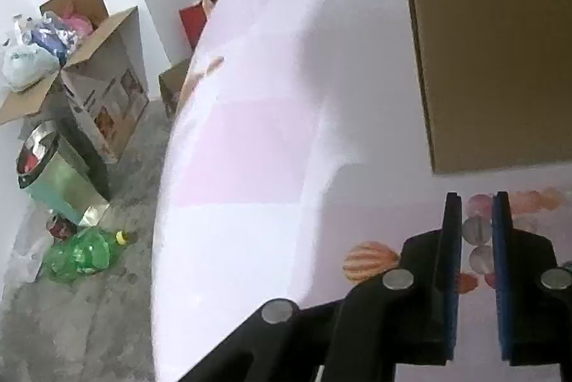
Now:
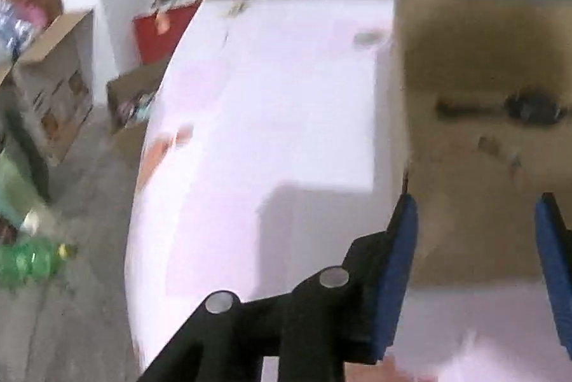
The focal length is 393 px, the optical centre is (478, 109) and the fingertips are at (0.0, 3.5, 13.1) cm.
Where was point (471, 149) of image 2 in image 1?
[511, 24]
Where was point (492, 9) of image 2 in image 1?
out of view
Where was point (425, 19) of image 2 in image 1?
out of view
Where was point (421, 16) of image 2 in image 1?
out of view
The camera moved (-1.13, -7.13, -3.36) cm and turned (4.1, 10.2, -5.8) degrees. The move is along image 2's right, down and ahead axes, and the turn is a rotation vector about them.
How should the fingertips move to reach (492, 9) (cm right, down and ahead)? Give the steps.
Same point in image 1: out of view, so can't triangulate
Estimated depth ≈ 35.5 cm
Right of the camera ≈ 1.3 cm
Down from the camera ≈ -9.2 cm
From the fingertips = (right, down, depth) - fingertips = (1.3, -9.2, 35.5) - (0.0, 3.5, 13.1) = (1.3, -12.7, 22.4) cm
Would closing now pinch that exact spot? no
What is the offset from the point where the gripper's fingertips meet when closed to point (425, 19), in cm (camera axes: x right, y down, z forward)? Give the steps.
Same point in image 1: out of view, so can't triangulate
Estimated depth ≈ 34.9 cm
Right of the camera ≈ -4.8 cm
Down from the camera ≈ -8.2 cm
From the fingertips = (right, down, depth) - fingertips = (-4.8, -8.2, 34.9) - (0.0, 3.5, 13.1) = (-4.8, -11.7, 21.8) cm
Would closing now pinch that exact spot? no
